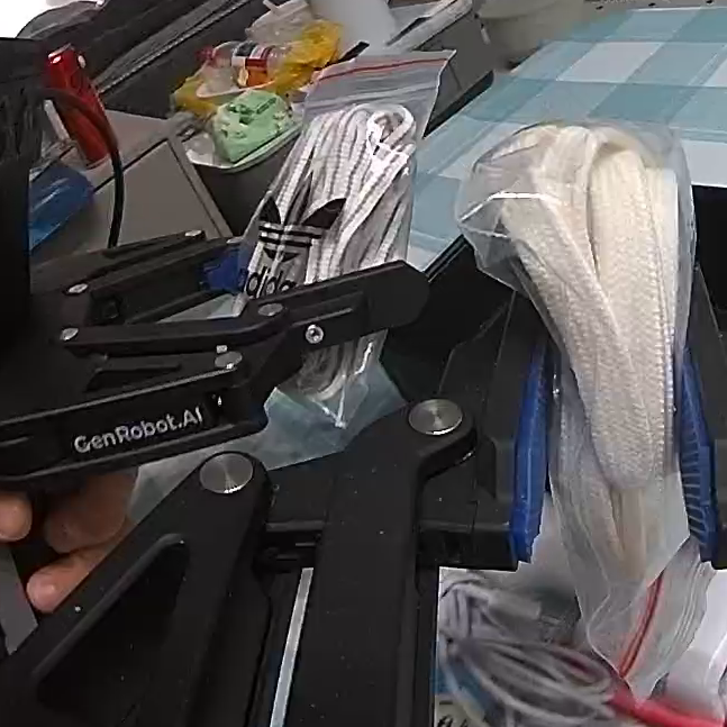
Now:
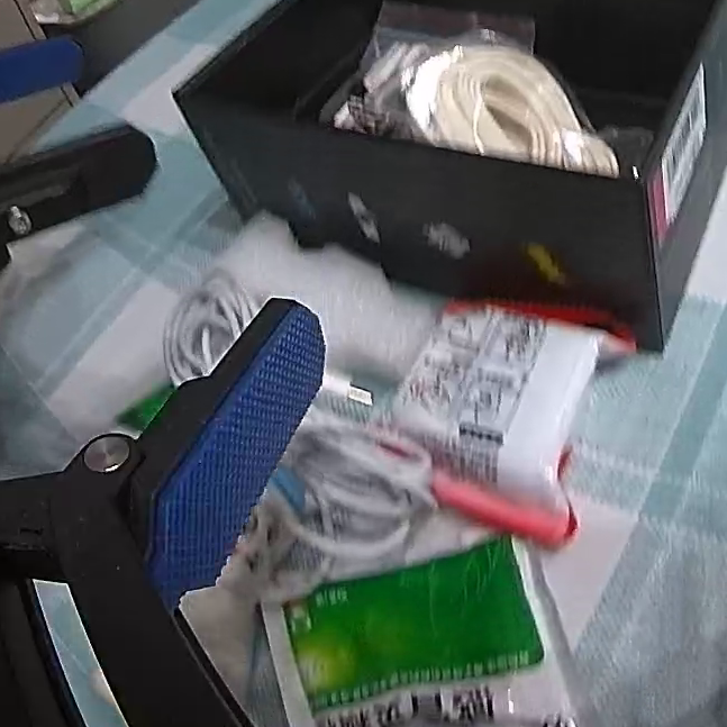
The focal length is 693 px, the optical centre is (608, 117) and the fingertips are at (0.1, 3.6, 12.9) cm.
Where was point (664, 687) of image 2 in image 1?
out of view
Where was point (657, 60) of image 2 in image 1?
out of view
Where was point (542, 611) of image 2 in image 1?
out of view
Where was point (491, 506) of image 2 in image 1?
[658, 711]
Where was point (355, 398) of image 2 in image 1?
[544, 620]
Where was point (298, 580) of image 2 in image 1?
out of view
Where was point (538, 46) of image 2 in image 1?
[709, 296]
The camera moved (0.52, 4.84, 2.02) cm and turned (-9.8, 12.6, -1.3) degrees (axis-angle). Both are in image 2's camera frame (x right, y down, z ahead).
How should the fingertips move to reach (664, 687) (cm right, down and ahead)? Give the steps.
In image 1: out of view, so can't triangulate
Estimated depth ~ 12.1 cm
Right of the camera ~ 1.3 cm
Down from the camera ~ 13.4 cm
From the fingertips = (right, down, depth) - fingertips = (1.3, 13.4, 12.1) - (0.1, 3.6, 12.9) = (1.2, 9.8, -0.8) cm
Between the fingers? no
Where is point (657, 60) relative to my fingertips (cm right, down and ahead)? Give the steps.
In image 1: out of view, so can't triangulate
Estimated depth ~ 27.5 cm
Right of the camera = (x - centre x) * depth / focal length = (657 - 608) * 27.5 / 693 = 1.9 cm
Down from the camera = (y - centre y) * depth / focal length = (60 - 117) * 27.5 / 693 = -2.3 cm
From the fingertips = (right, down, depth) - fingertips = (1.9, -2.3, 27.5) - (0.1, 3.6, 12.9) = (1.8, -5.9, 14.6) cm
Between the fingers? no
